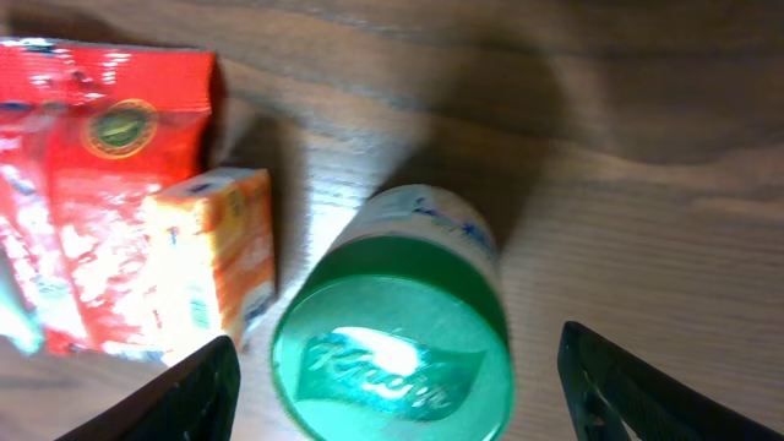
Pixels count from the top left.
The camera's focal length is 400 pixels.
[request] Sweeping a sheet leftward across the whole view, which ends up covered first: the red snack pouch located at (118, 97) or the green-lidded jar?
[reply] The green-lidded jar
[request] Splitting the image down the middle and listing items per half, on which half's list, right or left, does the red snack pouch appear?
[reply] Left
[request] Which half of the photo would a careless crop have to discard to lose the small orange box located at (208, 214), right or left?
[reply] Left
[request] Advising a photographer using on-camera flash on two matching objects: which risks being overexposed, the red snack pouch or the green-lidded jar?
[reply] The green-lidded jar
